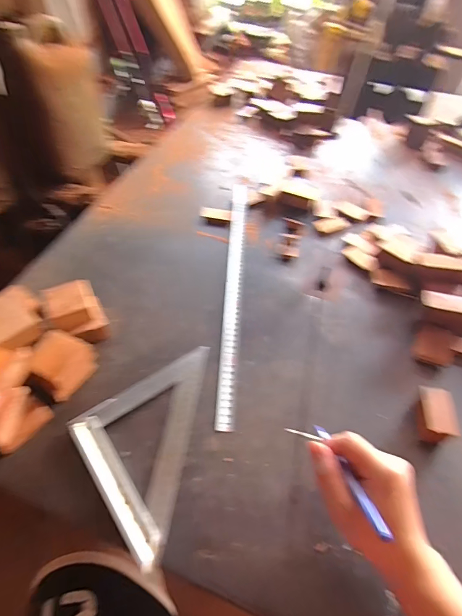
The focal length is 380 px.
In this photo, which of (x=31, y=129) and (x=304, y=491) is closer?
(x=304, y=491)

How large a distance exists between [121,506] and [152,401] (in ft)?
0.41

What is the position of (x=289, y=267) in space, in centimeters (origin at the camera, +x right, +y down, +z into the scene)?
(9.8, -6.7, 62.9)

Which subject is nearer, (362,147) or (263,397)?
(263,397)

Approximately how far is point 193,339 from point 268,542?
0.26m

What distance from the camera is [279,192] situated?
73.3cm

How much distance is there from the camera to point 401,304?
22.66 inches

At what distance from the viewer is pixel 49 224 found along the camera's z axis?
0.79 meters

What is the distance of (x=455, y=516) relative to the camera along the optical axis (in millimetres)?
410

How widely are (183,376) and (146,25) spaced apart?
195.7cm

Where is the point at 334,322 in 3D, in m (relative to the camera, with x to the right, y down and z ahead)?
(0.156, 0.022, 0.568)

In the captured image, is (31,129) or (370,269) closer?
(370,269)

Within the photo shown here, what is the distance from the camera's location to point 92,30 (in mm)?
1682

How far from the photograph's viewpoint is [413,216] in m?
0.78

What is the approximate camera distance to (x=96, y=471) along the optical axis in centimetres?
41.1

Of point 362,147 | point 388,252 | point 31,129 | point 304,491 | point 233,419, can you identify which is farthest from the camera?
point 362,147

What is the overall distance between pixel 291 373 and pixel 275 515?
0.17 m

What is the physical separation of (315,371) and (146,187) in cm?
51.8

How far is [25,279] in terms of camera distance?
1.920ft

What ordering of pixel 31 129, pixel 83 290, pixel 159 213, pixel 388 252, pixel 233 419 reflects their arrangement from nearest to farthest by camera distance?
pixel 233 419 → pixel 83 290 → pixel 388 252 → pixel 159 213 → pixel 31 129

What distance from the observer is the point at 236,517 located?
400mm

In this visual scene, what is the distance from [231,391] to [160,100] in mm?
1691

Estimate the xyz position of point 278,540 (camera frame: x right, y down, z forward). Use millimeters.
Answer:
(49, 239, 388)
